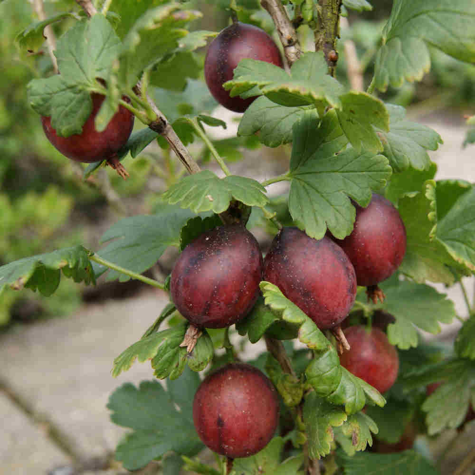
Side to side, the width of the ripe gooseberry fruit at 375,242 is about 1.7 cm.
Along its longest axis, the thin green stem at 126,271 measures 2.0 cm.
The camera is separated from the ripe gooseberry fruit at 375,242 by 19.6 cm.
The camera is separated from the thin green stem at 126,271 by 20.6 cm.
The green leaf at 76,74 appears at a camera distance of 18.0 cm.
